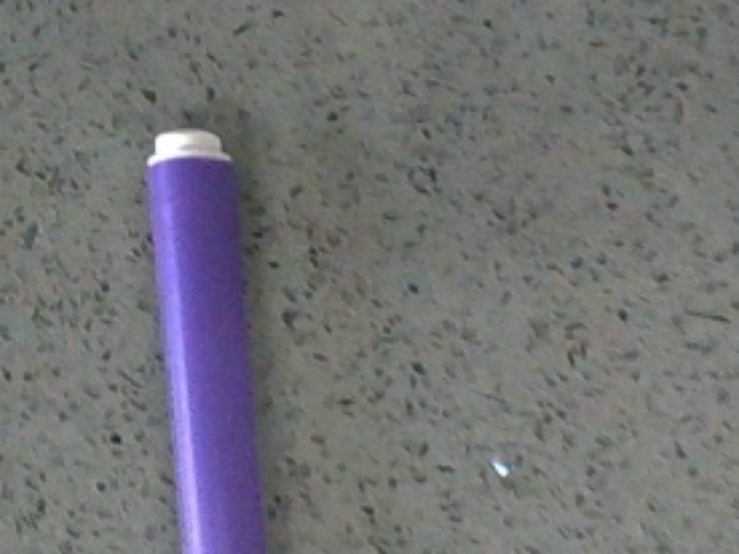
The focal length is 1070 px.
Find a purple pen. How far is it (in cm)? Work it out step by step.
Location: (194, 196)
Edges: (181, 500), (258, 493)
Span in the image = sqrt((258 - 181)^2 + (500 - 493)^2) = 77 px
True span ≈ 1.4 cm
Distance = focal length * true span / span in the image = 1070 * 1.4 / 77 = 19.5 cm
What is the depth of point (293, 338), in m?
0.202
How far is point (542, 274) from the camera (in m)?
0.201
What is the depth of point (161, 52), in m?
0.201
